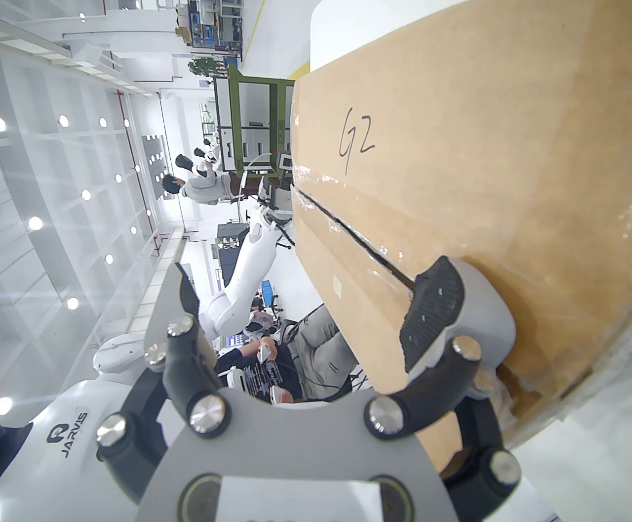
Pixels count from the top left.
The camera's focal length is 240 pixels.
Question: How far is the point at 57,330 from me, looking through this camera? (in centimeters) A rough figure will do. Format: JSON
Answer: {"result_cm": 473}

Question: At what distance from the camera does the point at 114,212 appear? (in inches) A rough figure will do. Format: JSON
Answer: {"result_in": 260}

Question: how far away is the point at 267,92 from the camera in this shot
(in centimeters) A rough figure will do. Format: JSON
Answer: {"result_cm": 166}

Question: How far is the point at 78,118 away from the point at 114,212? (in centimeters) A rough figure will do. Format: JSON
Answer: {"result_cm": 258}

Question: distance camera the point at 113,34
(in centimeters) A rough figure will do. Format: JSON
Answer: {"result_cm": 514}

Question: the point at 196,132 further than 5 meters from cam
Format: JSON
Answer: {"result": true}

